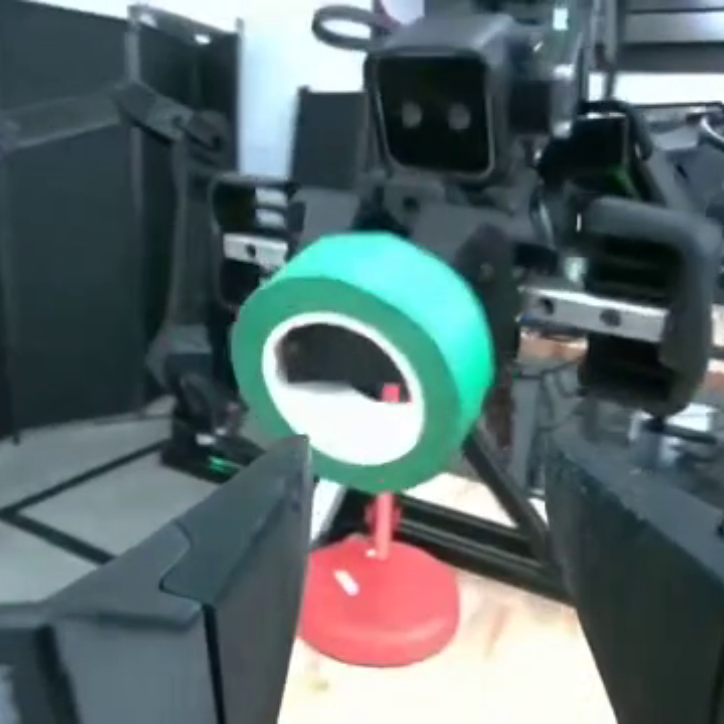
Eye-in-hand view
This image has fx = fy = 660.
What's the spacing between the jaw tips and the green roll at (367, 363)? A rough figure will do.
7 centimeters
